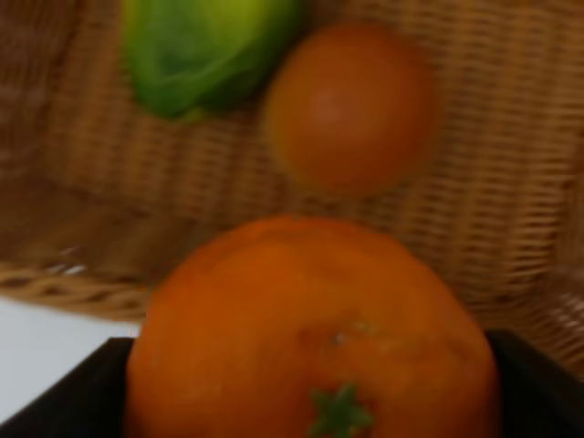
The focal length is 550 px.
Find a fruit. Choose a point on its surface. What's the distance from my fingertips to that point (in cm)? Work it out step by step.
Where the fingertips would meet: pixel (311, 364), depth ≈ 12.0 cm
Fruit: pixel (349, 111), depth ≈ 19.2 cm
Ahead = object depth - fingertip depth = 19.2 - 12.0 = 7.2 cm
Right of the fingertips ≈ 1.6 cm
Down from the fingertips ≈ -6.9 cm
Straight-line distance = √(ahead² + right² + down²) = √(7.2² + 1.6² + (-6.9)²) = 10.1 cm
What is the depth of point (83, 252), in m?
0.20
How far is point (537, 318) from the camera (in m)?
0.23
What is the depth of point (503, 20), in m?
0.24
